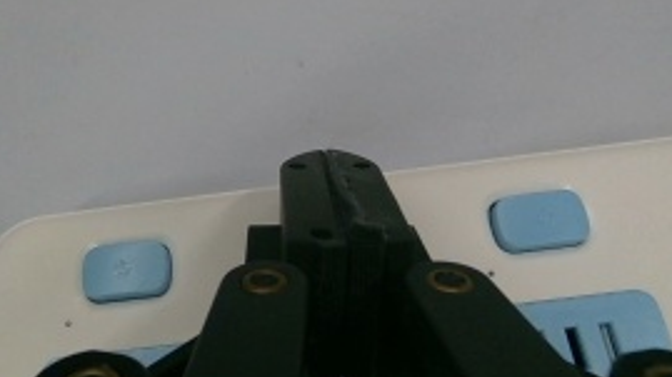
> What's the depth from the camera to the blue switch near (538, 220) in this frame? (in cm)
It's 10.8 centimeters away.
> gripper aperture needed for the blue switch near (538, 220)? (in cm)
That'd be about 1.2 centimeters.
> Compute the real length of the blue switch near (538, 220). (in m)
Around 0.018 meters, longest side.
